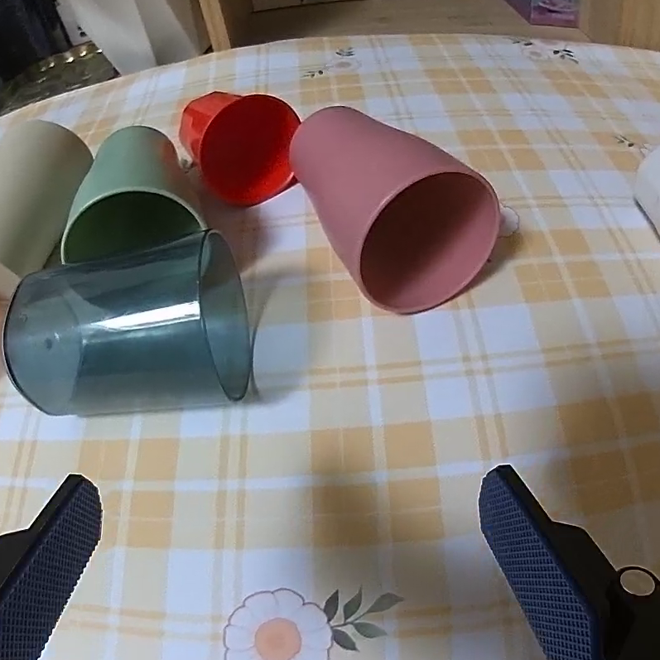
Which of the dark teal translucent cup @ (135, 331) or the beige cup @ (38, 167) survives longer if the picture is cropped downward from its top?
The dark teal translucent cup.
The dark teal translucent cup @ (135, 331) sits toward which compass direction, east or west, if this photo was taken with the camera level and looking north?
West.
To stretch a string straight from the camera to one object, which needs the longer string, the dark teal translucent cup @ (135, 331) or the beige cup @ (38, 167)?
The beige cup.
